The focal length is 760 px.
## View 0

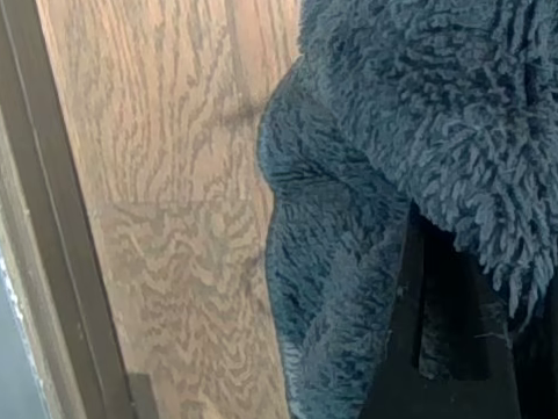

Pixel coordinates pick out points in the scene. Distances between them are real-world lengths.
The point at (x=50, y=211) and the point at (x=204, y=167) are 9.8 cm apart.
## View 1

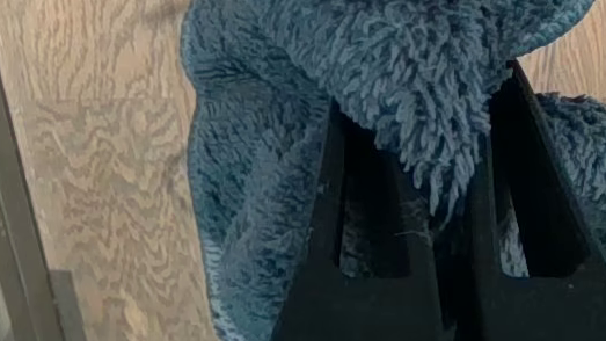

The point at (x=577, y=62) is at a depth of 48.7 cm.
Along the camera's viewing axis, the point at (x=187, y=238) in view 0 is 55.7 cm out.
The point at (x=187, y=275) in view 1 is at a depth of 60.2 cm.
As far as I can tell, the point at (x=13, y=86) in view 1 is 52.8 cm from the camera.
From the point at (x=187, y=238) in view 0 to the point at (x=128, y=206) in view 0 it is 4.5 cm.
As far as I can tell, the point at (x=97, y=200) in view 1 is 57.2 cm from the camera.
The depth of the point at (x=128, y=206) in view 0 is 55.4 cm.
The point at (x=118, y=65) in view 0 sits 50.8 cm from the camera.
